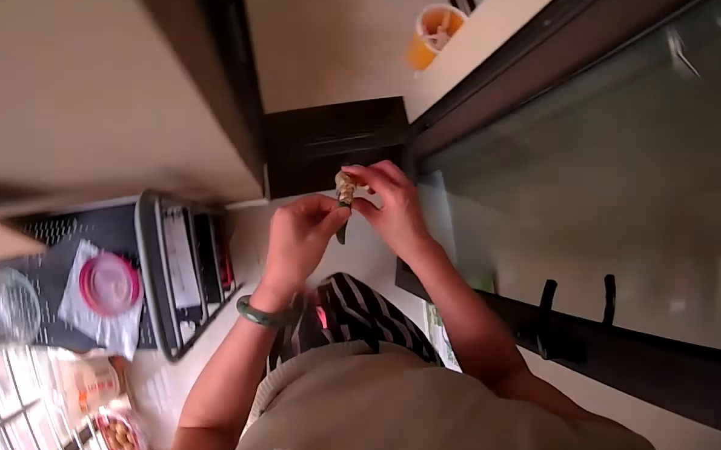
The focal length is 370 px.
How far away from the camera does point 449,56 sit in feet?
3.600

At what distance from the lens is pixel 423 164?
154.2cm

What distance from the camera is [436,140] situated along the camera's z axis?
4.061 feet

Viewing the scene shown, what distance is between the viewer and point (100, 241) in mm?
614

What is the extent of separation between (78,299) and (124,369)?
917 millimetres

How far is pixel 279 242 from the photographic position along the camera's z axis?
0.386 m

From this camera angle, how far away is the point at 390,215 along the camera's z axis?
45.8 cm

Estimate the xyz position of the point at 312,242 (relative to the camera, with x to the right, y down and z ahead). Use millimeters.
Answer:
(-51, 18, 394)

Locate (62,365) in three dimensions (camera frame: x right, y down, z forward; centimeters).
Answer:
(-100.5, 53.7, 93.0)

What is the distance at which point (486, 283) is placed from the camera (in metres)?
1.387

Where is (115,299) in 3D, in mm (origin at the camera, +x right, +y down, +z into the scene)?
(-471, 161, 611)

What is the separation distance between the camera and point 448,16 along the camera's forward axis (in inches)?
51.64

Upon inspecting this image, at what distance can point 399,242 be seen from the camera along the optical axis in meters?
0.460
